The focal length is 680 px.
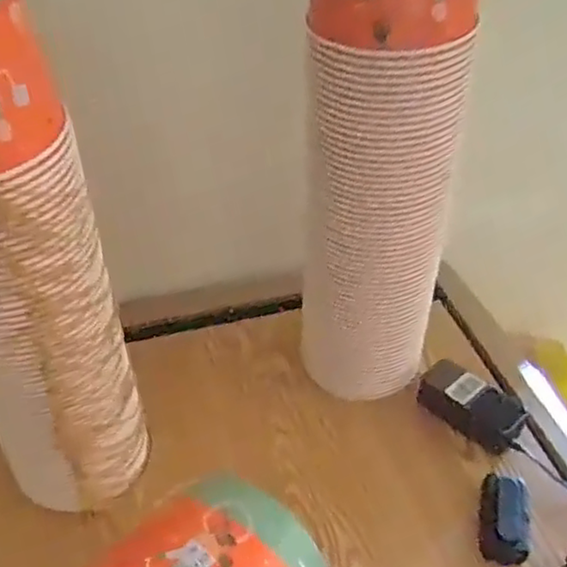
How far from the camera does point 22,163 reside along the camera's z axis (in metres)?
0.525

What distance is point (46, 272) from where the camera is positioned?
573mm

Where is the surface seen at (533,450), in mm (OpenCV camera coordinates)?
(309, 208, 840)

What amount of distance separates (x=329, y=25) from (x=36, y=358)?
40.2 centimetres

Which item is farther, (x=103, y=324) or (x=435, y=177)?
(x=435, y=177)

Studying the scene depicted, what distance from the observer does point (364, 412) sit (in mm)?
888

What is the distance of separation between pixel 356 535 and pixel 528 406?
1.024 ft

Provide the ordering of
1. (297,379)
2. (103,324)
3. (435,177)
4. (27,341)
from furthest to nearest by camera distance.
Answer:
(297,379) > (435,177) > (103,324) > (27,341)

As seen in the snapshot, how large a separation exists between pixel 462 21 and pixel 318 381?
474mm

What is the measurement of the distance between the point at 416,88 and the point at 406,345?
1.097 ft

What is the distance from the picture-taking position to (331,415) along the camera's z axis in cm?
89.1

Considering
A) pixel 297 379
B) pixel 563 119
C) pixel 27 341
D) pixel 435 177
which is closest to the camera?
pixel 27 341

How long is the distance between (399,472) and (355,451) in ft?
0.197

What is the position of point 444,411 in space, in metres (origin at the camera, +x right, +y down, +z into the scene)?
(0.208, 0.168, 0.883)

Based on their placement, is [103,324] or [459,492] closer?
[103,324]

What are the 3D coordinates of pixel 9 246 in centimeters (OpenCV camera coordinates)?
(-21.7, -2.8, 54.0)

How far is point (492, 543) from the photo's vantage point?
753mm

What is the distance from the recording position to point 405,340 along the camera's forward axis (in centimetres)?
87.8

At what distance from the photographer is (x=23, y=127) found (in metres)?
0.519

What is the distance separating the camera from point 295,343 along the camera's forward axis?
0.995 metres

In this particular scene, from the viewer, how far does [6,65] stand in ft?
1.621

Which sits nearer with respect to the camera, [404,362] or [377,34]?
[377,34]

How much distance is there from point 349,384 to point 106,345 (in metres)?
0.346
